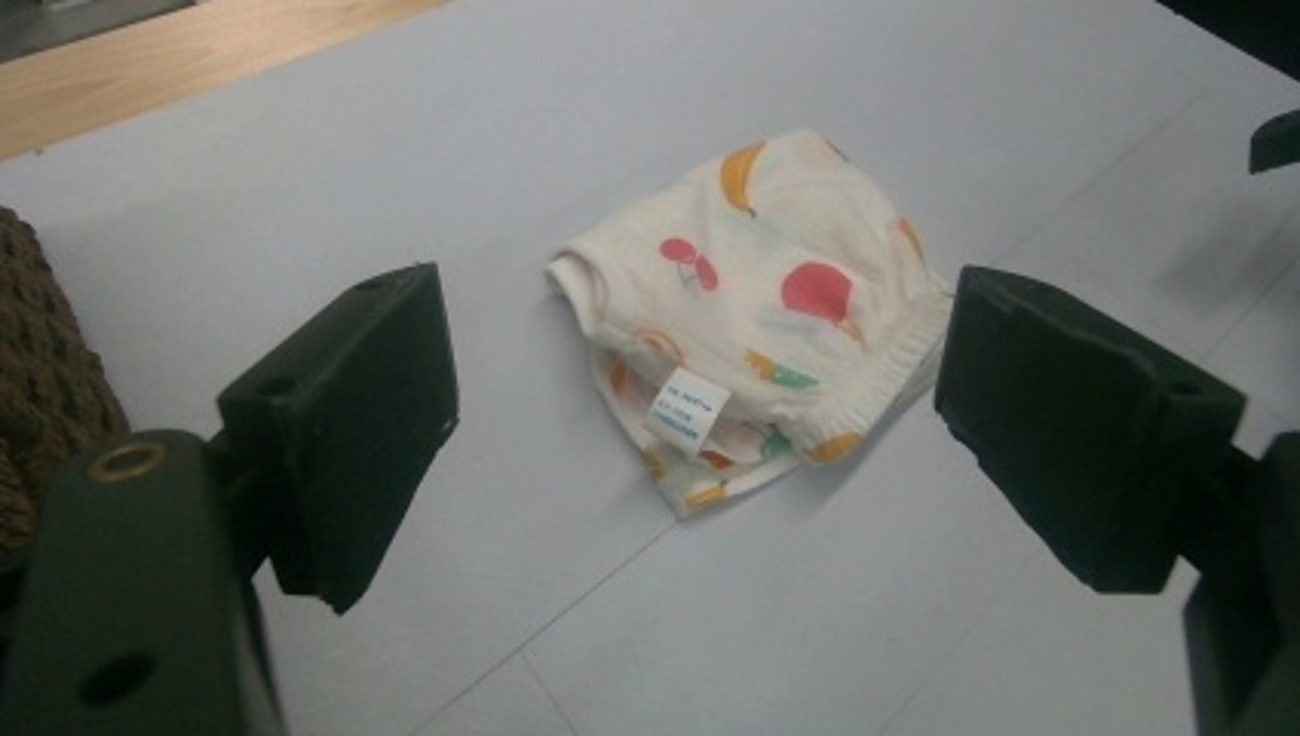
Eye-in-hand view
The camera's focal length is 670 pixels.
teleop here, will the small white tag fit between the pads at 10 mm open? Write 1 for yes and 0 for no.
Answer: 0
Depth to the small white tag, please.
Answer: It's roughly 216 mm from the lens.
